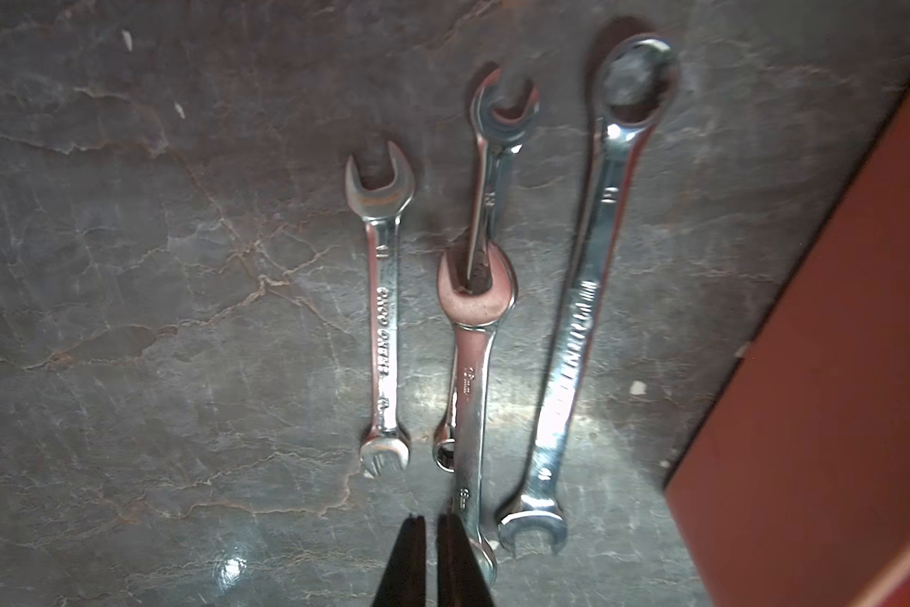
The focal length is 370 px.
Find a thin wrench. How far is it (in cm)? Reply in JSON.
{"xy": [491, 170], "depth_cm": 15.1}
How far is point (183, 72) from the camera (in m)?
0.149
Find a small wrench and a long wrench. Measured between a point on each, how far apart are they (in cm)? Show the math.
Small wrench: pixel (382, 317), depth: about 17.2 cm
Long wrench: pixel (579, 317), depth: about 16.6 cm
Offset in the image plane: about 8.9 cm
Depth offset = 17.2 - 16.6 = 0.6 cm
Total distance = sqrt(offset in the image plane^2 + depth offset^2) = sqrt(8.9^2 + 0.6^2) = 8.9 cm
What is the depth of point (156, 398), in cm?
19.8
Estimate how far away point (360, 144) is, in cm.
15.2
